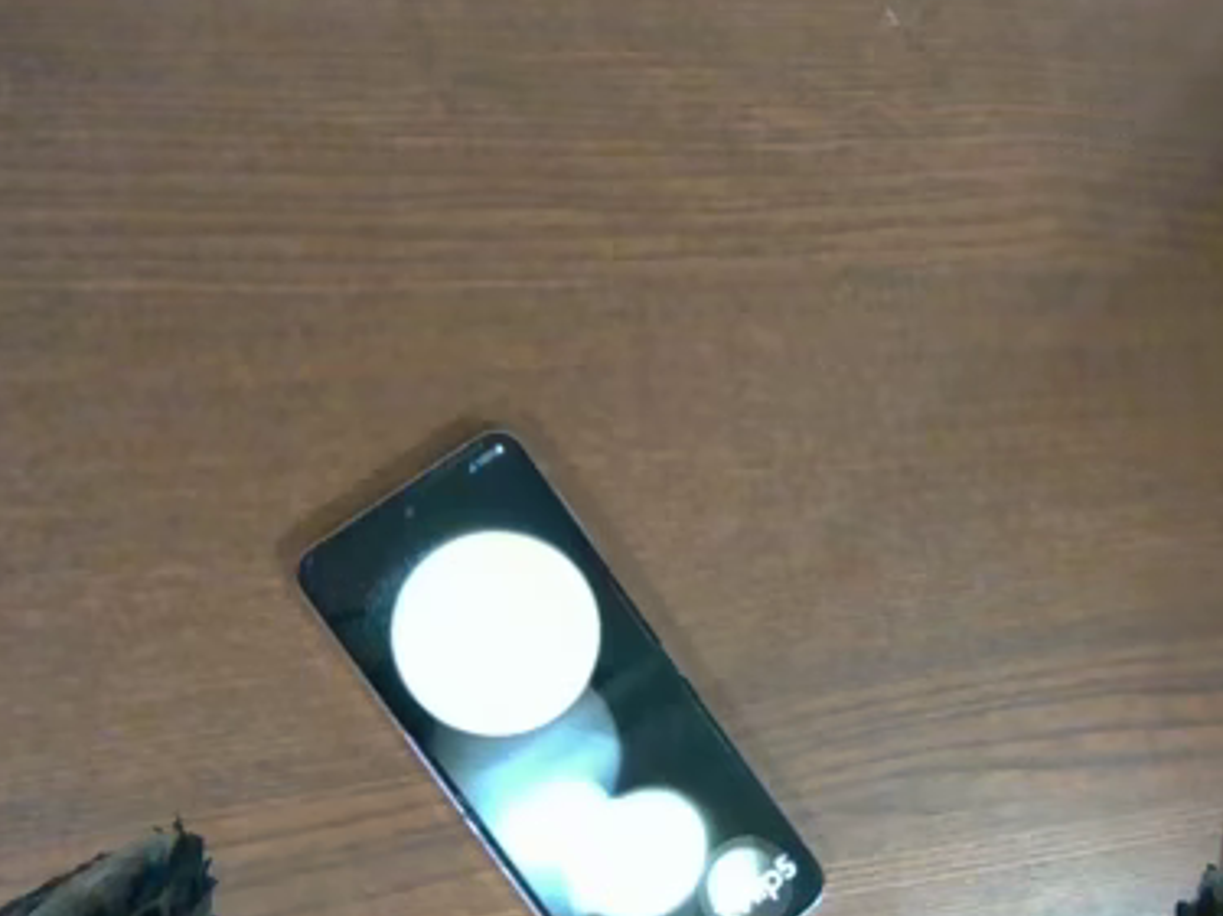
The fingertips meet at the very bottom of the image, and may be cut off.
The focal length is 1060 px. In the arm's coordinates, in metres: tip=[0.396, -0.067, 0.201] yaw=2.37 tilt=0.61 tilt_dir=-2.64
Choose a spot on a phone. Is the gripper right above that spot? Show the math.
Phone: pixel (526, 679)
Going straight down, the gripper lands at: (568, 744)
Gap right in the image: about -0.012 m
Gap up in the image: about 0.018 m
Image right, in the arm's axes = (cos(yaw), sin(yaw)) = (cos(2.37), sin(2.37)) = (-0.717, 0.697)
Image up, in the arm's axes = (-sin(yaw), cos(yaw)) = (-0.697, -0.717)
Move = gap right * image right + gap up * image up = -0.012 * (-0.717, 0.697) + 0.018 * (-0.697, -0.717) = (-0.004, -0.021) m
Target = tip + move = (0.396, -0.067) + (-0.004, -0.021) = (0.392, -0.088) m
Distance to move = sqrt((-0.004)^2 + (-0.021)^2) = 0.021 m
Lined up (within 0.02 m)? 0.021 >= 0.02, so no
